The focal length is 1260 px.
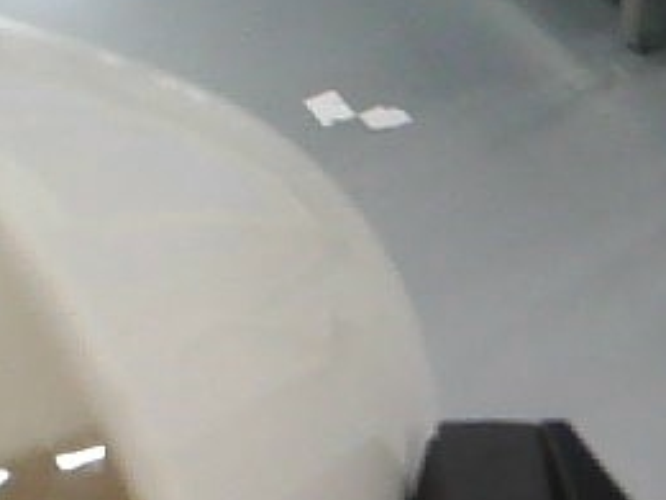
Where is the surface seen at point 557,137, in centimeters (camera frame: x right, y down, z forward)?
(29.2, -14.7, 163.2)

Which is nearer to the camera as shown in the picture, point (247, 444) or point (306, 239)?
point (247, 444)

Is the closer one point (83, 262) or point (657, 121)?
point (83, 262)

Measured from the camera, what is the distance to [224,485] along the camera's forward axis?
0.089 m

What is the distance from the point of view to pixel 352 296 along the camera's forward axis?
12.7 centimetres

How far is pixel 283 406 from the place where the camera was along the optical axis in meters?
0.102

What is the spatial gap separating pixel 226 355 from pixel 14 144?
23 millimetres

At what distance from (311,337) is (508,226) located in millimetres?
1430

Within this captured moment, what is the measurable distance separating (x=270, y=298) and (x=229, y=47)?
1.749 meters

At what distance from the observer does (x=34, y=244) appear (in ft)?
0.289

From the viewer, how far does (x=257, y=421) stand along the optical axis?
0.098m

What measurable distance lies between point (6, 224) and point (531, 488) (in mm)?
50

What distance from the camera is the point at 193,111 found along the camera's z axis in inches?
5.30

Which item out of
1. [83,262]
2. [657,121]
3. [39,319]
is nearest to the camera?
[83,262]

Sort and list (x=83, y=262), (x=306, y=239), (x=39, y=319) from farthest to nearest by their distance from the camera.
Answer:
(x=39, y=319), (x=306, y=239), (x=83, y=262)

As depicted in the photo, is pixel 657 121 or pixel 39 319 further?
pixel 657 121

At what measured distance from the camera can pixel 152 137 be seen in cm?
11.8

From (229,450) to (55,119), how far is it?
3.3 cm

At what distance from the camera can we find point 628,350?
1382 millimetres

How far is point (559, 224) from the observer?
1522 millimetres

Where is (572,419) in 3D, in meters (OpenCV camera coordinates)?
(0.250, 0.175, 1.326)

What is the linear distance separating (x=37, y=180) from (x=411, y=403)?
0.049 meters

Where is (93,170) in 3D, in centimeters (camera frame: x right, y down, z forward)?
(-2.0, -0.7, 10.5)
